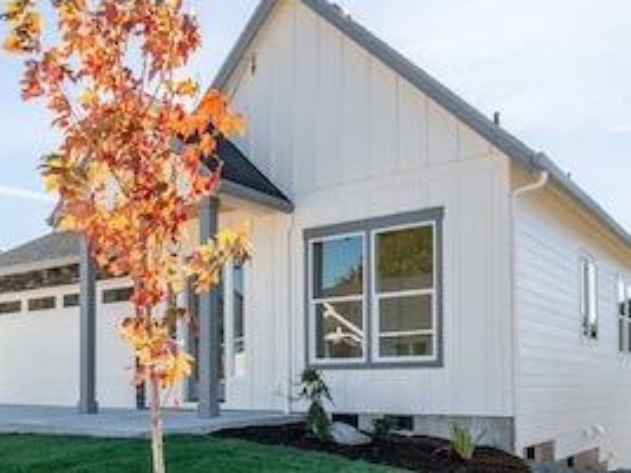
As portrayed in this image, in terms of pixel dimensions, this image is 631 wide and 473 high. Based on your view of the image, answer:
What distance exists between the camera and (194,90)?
2.76 meters

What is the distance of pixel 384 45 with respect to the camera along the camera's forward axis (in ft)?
31.3

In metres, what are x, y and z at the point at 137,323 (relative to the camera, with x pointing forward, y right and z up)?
(2.67, -0.65, -0.32)

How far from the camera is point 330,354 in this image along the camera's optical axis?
9.72 meters

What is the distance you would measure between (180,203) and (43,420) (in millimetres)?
7685

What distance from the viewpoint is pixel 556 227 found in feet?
35.3

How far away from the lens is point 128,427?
8388mm

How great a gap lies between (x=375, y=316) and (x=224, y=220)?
8.13ft

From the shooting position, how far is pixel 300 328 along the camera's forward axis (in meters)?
9.92

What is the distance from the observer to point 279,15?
429 inches

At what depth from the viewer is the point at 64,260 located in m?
12.3

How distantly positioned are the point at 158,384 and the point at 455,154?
7.04 meters

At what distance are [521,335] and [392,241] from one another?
5.88 feet

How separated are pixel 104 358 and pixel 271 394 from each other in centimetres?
356

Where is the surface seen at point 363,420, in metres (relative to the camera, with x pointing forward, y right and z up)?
(9.51, 0.55, -2.28)

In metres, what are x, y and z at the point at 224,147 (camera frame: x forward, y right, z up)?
(10.43, -1.29, 1.24)

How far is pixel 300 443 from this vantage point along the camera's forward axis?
800 centimetres
